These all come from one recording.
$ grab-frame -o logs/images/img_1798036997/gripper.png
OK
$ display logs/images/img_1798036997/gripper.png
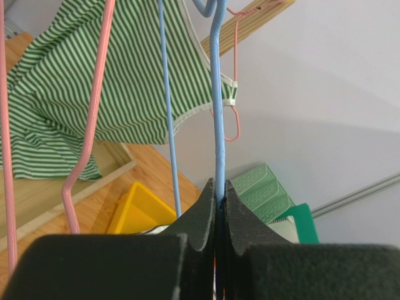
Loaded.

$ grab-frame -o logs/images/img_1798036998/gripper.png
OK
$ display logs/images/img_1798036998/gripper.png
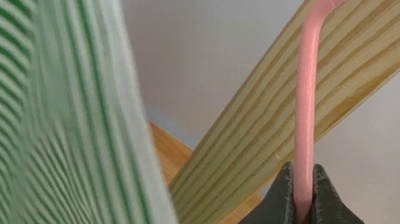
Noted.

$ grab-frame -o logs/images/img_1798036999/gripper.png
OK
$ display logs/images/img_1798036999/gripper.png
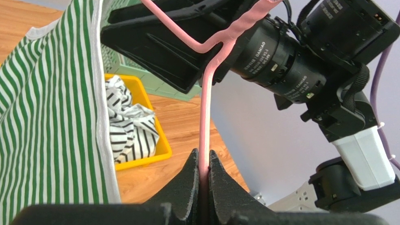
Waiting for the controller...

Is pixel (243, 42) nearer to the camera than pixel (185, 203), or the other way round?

pixel (185, 203)

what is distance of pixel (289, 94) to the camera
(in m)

0.263 meters

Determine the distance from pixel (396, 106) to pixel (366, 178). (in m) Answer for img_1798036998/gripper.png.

0.117 meters

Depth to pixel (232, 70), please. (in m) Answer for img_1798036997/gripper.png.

0.782 meters

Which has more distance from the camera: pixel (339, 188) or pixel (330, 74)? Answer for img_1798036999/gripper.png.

pixel (339, 188)

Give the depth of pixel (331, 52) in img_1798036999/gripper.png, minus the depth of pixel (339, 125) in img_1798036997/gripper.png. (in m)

-0.644 meters

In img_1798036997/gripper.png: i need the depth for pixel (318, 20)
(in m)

0.693 meters

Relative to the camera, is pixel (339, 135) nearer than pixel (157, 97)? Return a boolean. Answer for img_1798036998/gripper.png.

true

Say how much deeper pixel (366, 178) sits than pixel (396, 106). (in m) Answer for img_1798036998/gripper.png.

0.085 meters

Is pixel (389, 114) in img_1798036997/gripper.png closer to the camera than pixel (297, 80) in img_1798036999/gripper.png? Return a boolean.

false

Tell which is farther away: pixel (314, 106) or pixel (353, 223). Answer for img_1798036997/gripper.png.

pixel (353, 223)

